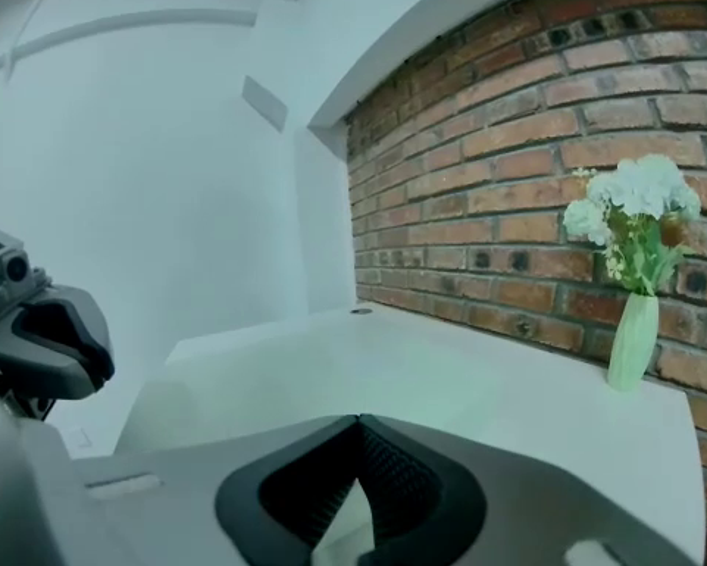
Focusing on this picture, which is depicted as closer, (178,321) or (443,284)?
(443,284)

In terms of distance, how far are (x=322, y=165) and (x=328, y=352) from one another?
669 millimetres

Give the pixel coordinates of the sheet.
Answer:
(338,559)

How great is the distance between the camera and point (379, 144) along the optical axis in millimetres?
621

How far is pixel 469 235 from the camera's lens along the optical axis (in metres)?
0.421

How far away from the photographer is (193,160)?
67.2 centimetres

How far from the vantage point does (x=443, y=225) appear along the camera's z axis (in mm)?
476

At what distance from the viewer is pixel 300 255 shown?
0.759 meters

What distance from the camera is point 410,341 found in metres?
0.403

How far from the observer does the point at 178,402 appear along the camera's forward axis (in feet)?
0.773

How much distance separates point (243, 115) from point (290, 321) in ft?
2.694

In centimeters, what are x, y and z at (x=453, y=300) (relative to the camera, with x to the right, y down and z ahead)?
(22.6, 3.7, 47.2)

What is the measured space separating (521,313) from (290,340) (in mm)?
461

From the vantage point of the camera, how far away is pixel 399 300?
63.6cm

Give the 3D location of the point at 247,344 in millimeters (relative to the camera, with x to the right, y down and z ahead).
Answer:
(-233, 132, 446)

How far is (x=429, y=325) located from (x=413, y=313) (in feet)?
0.336

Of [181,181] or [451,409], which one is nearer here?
[451,409]

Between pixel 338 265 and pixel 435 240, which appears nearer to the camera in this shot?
pixel 435 240
